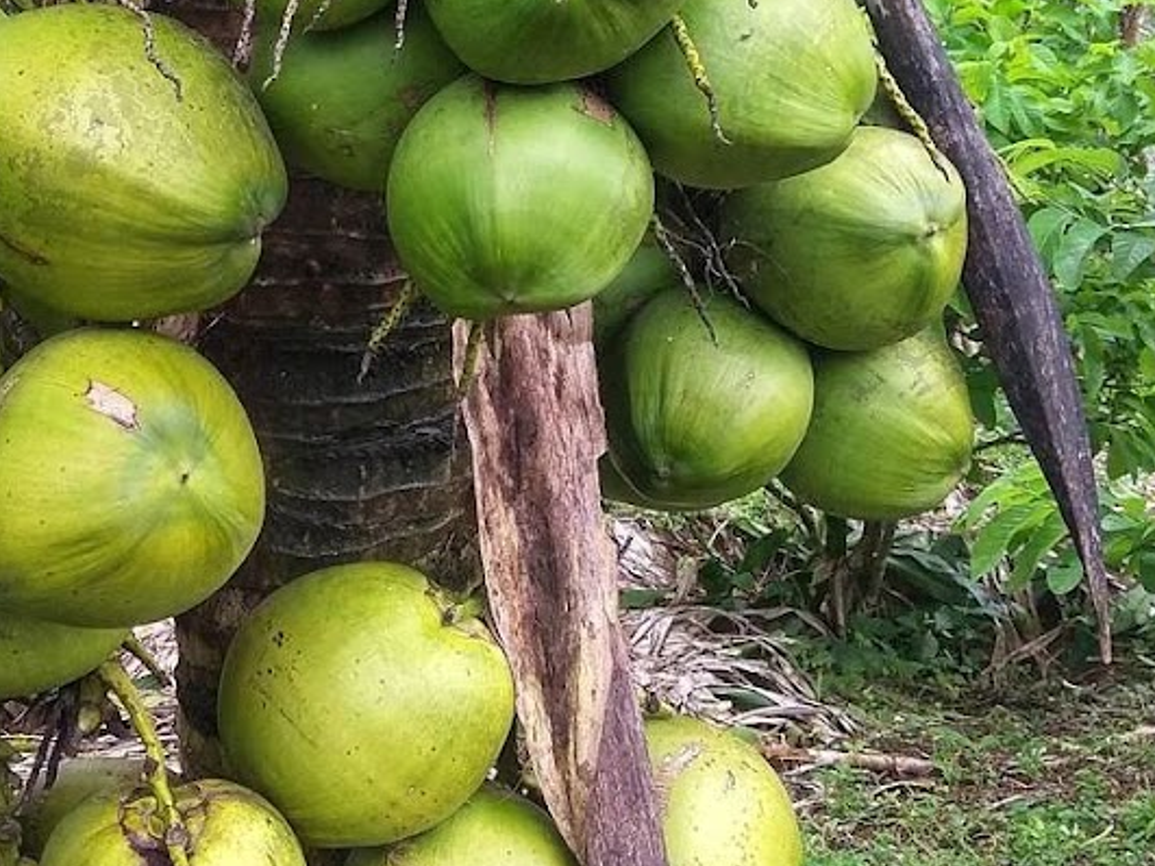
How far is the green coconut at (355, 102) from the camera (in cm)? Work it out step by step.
Endpoints: (249, 75), (459, 75)
True span ≈ 12.9 cm
Apparent span = 459 - 249 = 210 px
Focal length ≈ 1850 px
Depth = focal length · true span / apparent span = 1850 · 12.9 / 210 = 113.6 cm
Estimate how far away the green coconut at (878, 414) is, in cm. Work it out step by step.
Endpoints: (782, 473), (965, 471)
True span ≈ 14.0 cm
Apparent span = √((965 - 782)² + (473 - 471)²) = 183 px
Depth = focal length · true span / apparent span = 1850 · 14.0 / 183 = 141.5 cm
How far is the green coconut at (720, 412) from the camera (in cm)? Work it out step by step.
Endpoints: (684, 286), (684, 510)
True span ≈ 16.1 cm
Apparent span = 510 - 286 = 224 px
Depth = focal length · true span / apparent span = 1850 · 16.1 / 224 = 133.0 cm
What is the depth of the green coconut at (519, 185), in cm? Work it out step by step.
Endpoints: (385, 198), (654, 198)
True span ≈ 15.5 cm
Apparent span = 654 - 385 = 269 px
Depth = focal length · true span / apparent span = 1850 · 15.5 / 269 = 106.6 cm
